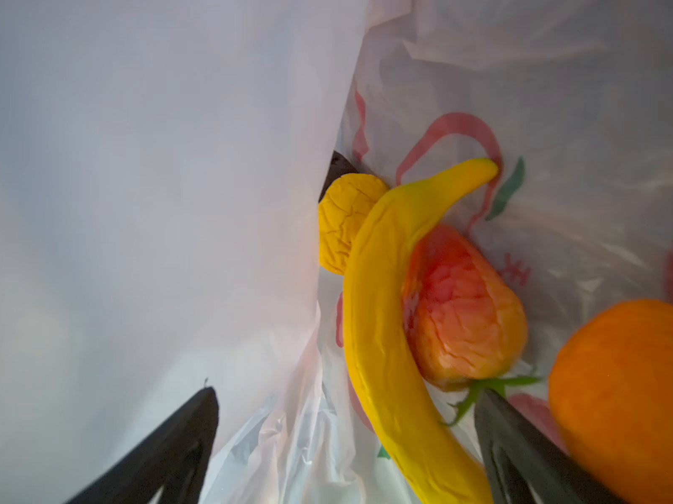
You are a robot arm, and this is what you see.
Own-frame vertical TCP shift toward the yellow banana: up
the strawberry distance (gripper tips) (centimetres): 5.7
gripper move to the yellow pear (L/R, U/D, F/B) (centimetres): left: 0.1, up: 2.6 and forward: 9.3
the yellow banana camera depth (centimetres): 11.2
TCP lateral offset to the yellow banana (centimetres): right: 1.5
